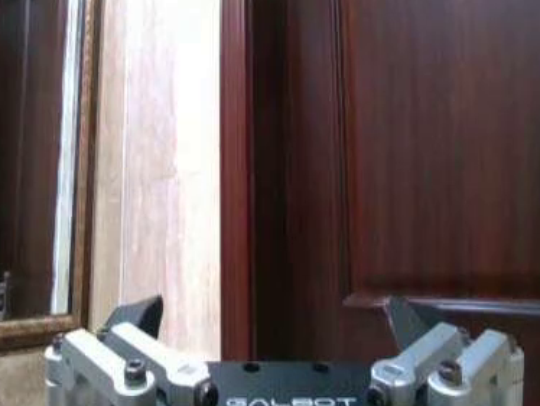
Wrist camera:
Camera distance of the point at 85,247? about 1025 mm
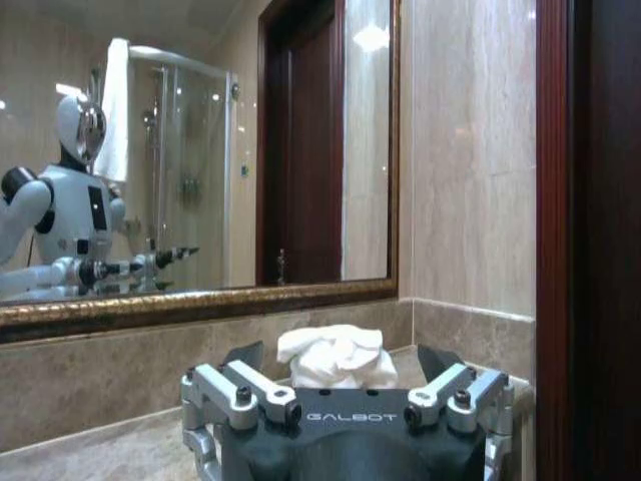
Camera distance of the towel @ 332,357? about 646 mm
